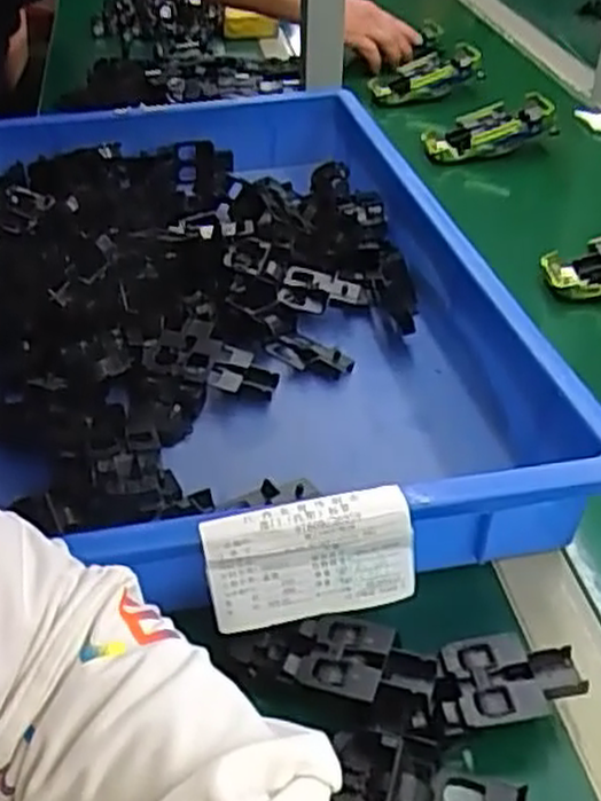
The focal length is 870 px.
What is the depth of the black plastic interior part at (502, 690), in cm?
40.7
